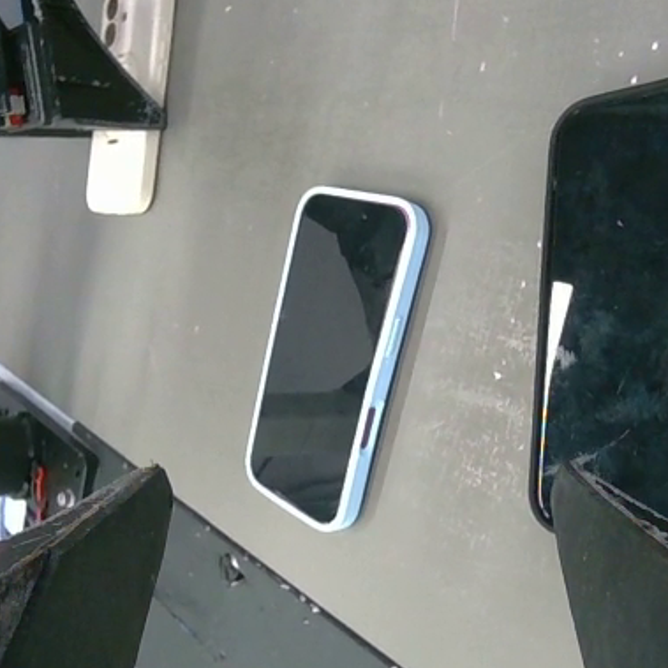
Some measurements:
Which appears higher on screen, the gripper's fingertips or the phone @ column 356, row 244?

The phone @ column 356, row 244

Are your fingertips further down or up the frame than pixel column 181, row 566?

Up

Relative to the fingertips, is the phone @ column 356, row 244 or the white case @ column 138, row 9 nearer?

The phone

